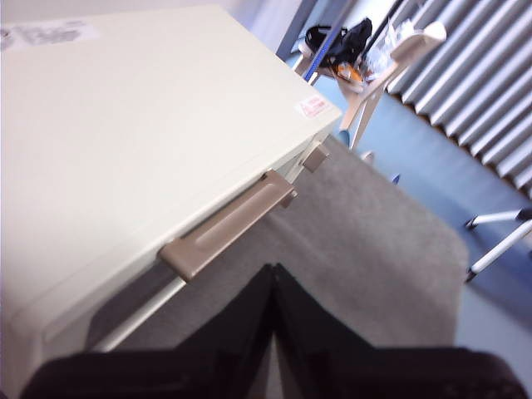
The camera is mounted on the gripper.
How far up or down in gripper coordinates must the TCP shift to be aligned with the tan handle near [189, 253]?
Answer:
4.6 centimetres down
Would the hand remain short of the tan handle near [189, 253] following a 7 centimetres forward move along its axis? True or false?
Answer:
true
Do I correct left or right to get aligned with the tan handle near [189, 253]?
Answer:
left
